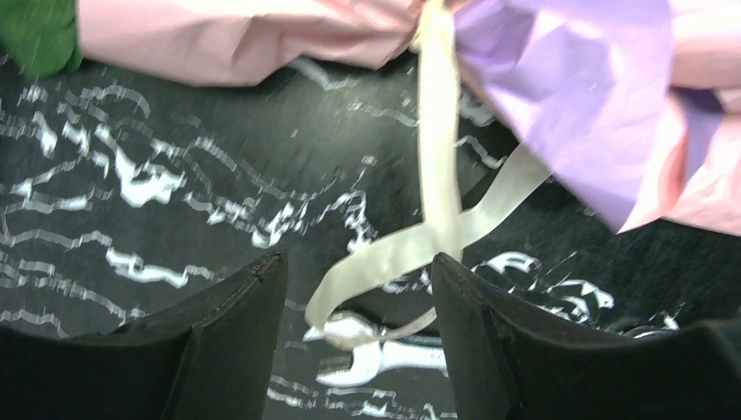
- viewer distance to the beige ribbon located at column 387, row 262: 8.7 inches
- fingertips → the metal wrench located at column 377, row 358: 4.1 inches
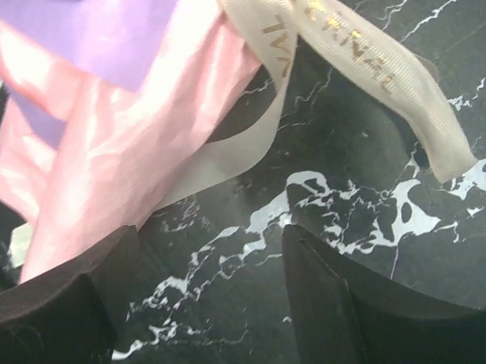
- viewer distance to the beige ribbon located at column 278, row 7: 5.7 inches
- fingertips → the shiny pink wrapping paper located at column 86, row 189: 2.4 inches
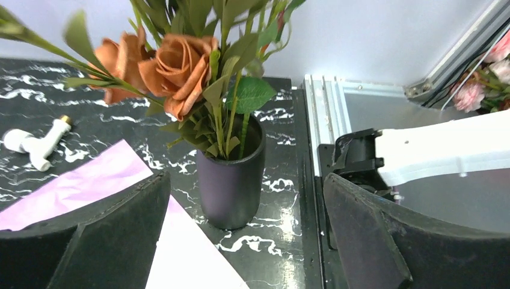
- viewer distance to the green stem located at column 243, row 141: 10.7 inches
